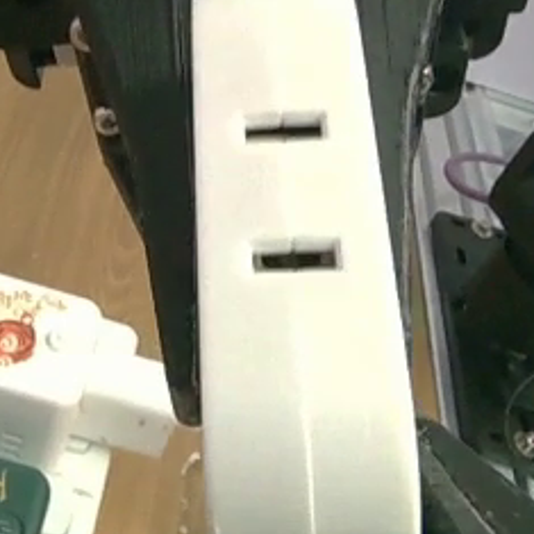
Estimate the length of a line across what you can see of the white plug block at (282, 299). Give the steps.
Real size ≈ 1.7 cm
Edge pixels: (199, 305), (396, 293)
Size in pixels = √((396 - 199)² + (305 - 293)²) = 197 px
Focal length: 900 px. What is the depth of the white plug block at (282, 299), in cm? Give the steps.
Distance from the camera = focal length · real size / size in pixels = 900 · 1.7 / 197 = 7.8 cm
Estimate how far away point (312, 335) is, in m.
0.077
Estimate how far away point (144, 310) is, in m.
0.507
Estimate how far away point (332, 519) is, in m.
0.073
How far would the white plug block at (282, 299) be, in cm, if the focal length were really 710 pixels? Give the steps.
Distance from the camera = focal length · real size / size in pixels = 710 · 1.7 / 197 = 6.1 cm
